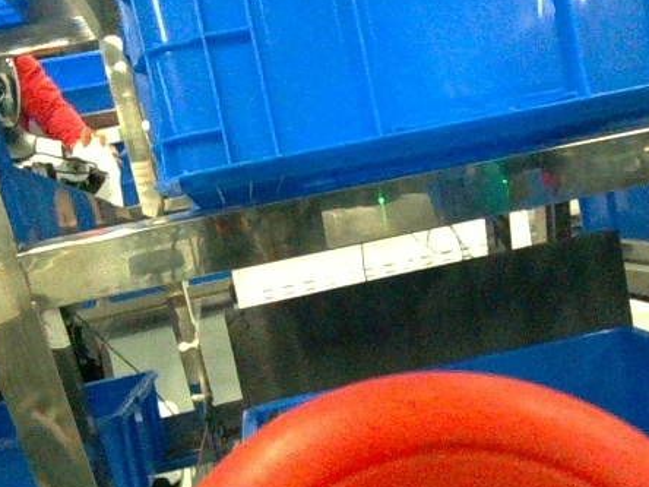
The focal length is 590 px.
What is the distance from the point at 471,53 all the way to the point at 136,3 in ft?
0.694

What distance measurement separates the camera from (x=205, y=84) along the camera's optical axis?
375 millimetres

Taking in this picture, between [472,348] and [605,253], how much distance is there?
210 mm

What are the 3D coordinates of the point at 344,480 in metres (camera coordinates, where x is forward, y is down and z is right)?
(0.109, 0.045, 0.004)

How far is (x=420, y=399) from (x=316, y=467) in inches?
0.96

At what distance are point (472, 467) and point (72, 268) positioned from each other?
0.299 metres

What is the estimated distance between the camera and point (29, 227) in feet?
1.389

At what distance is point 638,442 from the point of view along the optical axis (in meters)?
0.091

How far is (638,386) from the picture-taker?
0.709 meters

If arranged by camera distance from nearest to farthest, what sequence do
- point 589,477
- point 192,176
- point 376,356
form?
point 589,477 < point 192,176 < point 376,356

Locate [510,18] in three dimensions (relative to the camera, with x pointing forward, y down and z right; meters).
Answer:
(0.400, -0.147, 0.122)

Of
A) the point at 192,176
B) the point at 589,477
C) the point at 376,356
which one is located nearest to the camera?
the point at 589,477

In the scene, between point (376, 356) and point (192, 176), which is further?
point (376, 356)

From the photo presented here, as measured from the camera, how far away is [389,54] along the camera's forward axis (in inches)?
15.34

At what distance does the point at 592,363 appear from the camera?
72.4 cm

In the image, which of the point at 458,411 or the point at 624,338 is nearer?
the point at 458,411

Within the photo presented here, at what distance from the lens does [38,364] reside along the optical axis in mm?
358

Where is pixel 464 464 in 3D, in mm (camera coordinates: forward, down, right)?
(111, 43, 27)

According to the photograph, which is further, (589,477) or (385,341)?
(385,341)

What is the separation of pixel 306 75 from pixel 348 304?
0.372 metres

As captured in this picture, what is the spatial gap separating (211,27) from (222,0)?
0.057ft

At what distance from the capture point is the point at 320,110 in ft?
1.258

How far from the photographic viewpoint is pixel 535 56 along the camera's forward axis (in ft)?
1.320
